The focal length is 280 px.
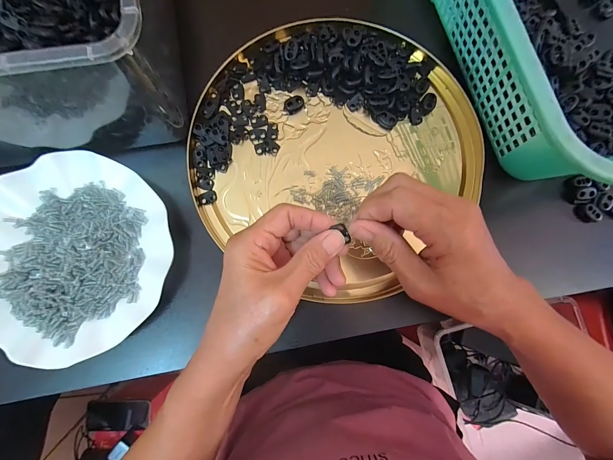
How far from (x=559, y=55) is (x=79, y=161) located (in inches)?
18.98

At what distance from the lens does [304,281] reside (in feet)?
0.61

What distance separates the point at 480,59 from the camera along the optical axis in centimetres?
27.4

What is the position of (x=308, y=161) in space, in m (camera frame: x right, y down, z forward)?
(0.003, -0.072, 0.292)

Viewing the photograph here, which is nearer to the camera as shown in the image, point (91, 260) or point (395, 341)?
point (91, 260)

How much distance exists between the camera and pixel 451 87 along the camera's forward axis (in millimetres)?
307

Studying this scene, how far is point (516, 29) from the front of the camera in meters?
0.21

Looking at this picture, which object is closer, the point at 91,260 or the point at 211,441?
the point at 211,441

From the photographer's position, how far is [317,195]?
0.29 metres

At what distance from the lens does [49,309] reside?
24.6cm

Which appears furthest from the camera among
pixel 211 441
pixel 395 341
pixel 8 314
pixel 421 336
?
pixel 421 336

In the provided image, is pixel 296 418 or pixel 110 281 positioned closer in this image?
pixel 110 281

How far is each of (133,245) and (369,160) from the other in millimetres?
250

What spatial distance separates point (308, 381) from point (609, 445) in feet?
0.89

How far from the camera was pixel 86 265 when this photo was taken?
0.831 feet

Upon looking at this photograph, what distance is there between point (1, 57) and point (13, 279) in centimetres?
20.2

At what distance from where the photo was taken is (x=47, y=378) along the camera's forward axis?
0.25 metres

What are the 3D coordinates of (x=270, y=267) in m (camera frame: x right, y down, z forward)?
(-0.025, 0.026, 0.194)

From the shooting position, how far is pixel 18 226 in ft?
0.86

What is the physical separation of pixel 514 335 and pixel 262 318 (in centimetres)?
17.1

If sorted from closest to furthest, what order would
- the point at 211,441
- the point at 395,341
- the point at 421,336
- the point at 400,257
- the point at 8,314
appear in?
the point at 400,257, the point at 211,441, the point at 8,314, the point at 395,341, the point at 421,336

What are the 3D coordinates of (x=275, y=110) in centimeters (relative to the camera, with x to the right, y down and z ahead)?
(-3.4, -12.9, 30.0)

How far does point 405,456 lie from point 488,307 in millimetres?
148
